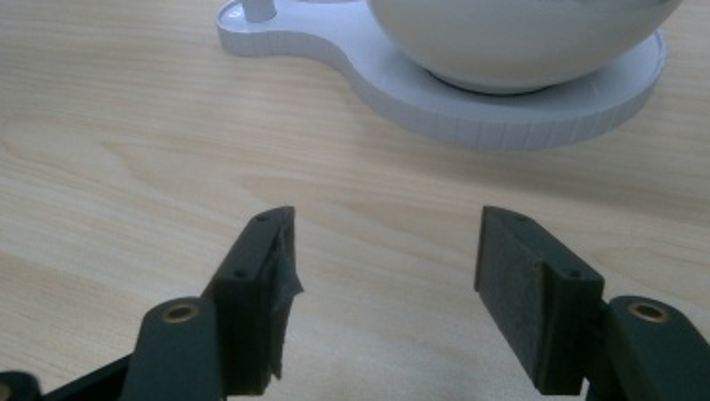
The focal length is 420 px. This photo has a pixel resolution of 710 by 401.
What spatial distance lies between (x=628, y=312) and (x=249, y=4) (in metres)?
0.256

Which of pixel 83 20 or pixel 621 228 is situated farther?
pixel 83 20

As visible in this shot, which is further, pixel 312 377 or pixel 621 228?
pixel 621 228

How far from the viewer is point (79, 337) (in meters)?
0.141

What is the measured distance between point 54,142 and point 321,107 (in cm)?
14.3

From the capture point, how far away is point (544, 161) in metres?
0.182

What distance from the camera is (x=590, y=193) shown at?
0.168 metres

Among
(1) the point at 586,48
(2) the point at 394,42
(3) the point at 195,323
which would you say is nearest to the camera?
(3) the point at 195,323

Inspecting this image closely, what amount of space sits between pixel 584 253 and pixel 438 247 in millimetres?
52

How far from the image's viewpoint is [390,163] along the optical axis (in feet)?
0.616

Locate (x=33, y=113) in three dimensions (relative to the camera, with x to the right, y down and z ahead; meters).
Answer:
(-0.188, -0.051, 0.238)

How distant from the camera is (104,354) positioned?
136 millimetres

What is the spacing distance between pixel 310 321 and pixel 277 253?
0.209 ft

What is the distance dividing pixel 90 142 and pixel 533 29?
213 mm

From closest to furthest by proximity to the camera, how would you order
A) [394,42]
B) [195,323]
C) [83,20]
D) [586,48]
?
[195,323] < [586,48] < [394,42] < [83,20]

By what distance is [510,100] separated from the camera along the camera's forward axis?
18.9cm

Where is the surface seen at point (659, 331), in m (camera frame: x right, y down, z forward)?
(0.046, 0.020, 0.062)

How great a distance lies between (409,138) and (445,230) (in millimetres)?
56

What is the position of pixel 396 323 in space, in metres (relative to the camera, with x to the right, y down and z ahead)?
(0.014, 0.041, 0.137)

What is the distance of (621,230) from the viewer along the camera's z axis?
156 millimetres

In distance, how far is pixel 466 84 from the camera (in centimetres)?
18.6

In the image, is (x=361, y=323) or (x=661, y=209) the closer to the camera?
(x=361, y=323)

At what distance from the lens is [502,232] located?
0.286 feet
